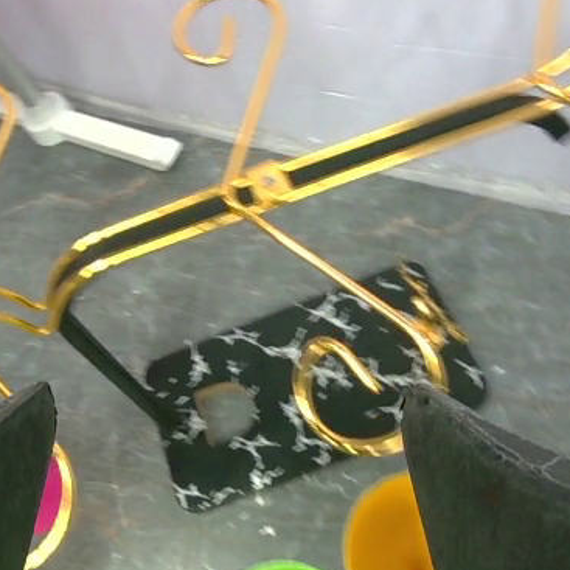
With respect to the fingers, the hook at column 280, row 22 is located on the right.
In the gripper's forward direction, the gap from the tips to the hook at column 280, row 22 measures 15.9 inches.
